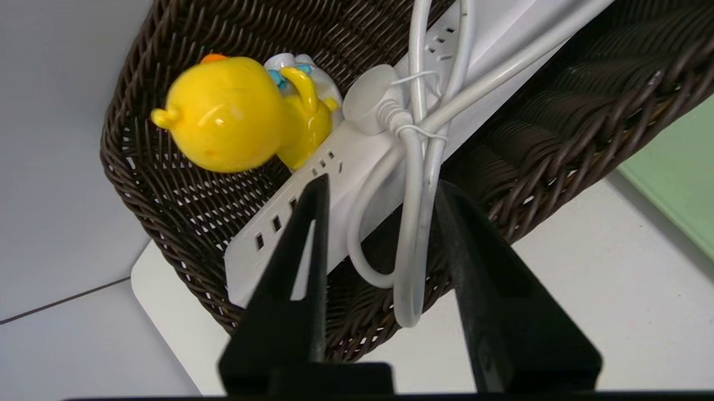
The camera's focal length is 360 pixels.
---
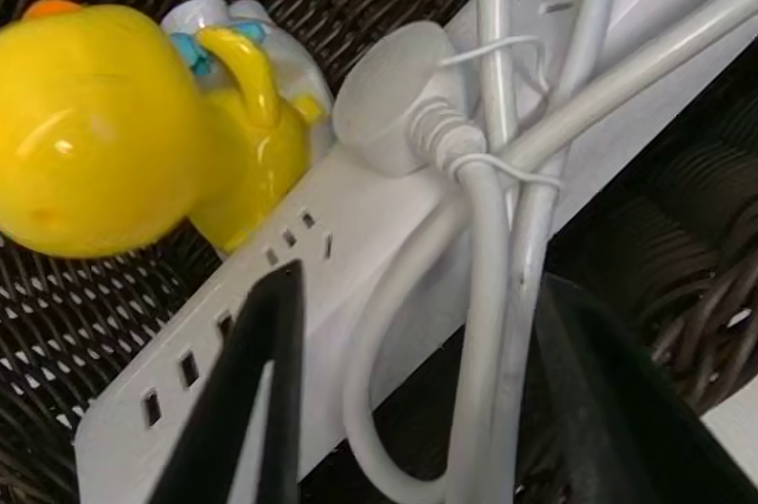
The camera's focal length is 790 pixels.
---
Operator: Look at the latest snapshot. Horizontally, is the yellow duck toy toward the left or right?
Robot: left
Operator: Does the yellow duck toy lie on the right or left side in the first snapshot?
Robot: left
